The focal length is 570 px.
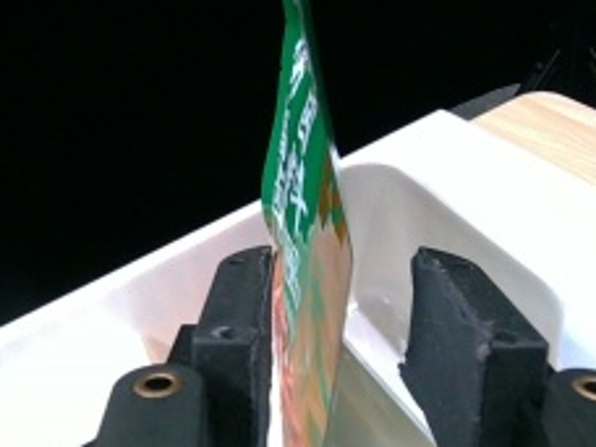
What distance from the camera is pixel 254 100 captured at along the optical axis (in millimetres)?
1040

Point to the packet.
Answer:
[301, 262]

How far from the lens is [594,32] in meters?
1.290

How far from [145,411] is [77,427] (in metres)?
0.253

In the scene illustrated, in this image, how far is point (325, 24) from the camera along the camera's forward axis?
3.597 ft

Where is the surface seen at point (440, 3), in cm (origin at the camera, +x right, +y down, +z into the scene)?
(28.9, -44.5, 117.9)

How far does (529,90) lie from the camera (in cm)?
137.7

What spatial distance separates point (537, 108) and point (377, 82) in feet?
2.431

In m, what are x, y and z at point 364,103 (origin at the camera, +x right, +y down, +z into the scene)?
(0.142, -0.257, 1.236)

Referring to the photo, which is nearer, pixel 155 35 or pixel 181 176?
pixel 155 35

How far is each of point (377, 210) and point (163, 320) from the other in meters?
0.121

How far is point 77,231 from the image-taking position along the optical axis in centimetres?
102.6

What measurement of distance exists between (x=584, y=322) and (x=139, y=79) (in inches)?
31.47

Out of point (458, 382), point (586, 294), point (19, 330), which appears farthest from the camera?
point (586, 294)

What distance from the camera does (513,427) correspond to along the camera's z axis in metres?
0.074

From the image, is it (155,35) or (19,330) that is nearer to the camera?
(19,330)

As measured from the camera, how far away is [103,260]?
108.3 cm

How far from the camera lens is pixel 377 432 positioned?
0.839ft
